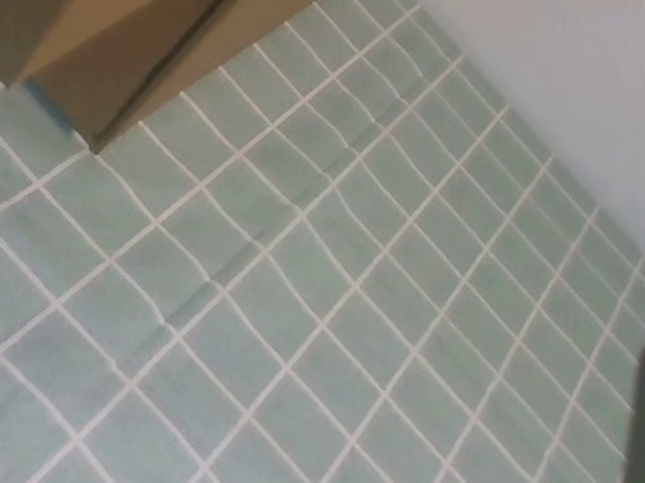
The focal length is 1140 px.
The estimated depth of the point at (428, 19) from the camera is 799 mm.
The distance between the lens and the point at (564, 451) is 653 mm.
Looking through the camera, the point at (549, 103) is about 801 mm away.
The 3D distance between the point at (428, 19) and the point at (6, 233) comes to 405 mm.
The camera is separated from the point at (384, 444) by 568 mm.
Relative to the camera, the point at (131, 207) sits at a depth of 540 mm.
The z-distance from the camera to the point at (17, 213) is 497 mm.
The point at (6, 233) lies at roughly 488 mm from the camera.
